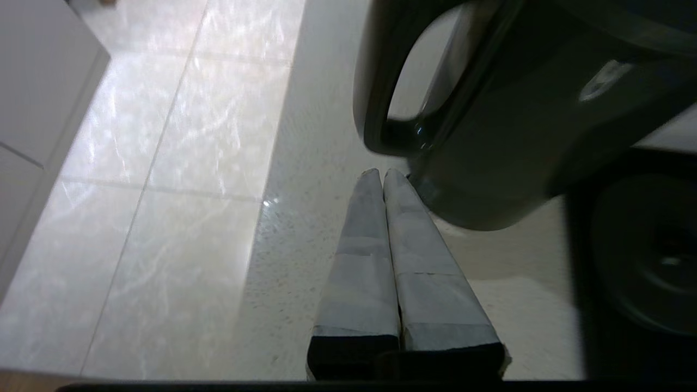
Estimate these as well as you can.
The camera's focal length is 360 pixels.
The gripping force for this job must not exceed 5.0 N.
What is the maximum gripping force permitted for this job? The maximum permitted gripping force is 5.0 N.
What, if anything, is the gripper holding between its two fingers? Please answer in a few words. Nothing at all
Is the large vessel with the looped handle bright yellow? No, the vessel is a dark greyish colour.
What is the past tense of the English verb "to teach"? The past tense of "to teach" is "taught".
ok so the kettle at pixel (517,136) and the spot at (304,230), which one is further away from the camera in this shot the spot at (304,230)
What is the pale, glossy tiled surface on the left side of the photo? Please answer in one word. Floor
